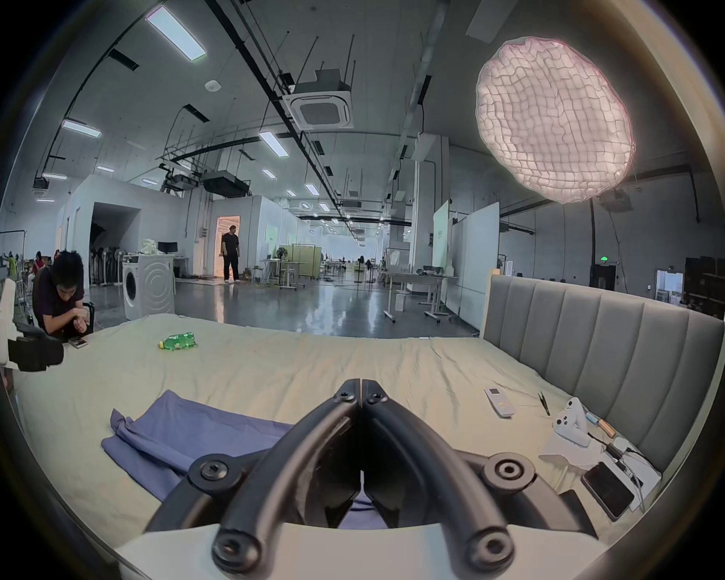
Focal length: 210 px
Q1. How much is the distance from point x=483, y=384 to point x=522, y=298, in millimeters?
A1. around 420 mm

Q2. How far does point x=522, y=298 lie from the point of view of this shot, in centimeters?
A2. around 74.2 cm

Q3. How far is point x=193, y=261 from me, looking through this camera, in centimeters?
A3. around 565.4 cm

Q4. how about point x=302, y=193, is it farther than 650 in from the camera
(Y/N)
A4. N

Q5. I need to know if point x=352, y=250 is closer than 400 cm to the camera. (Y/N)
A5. N

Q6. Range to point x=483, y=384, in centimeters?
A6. around 58.0 cm

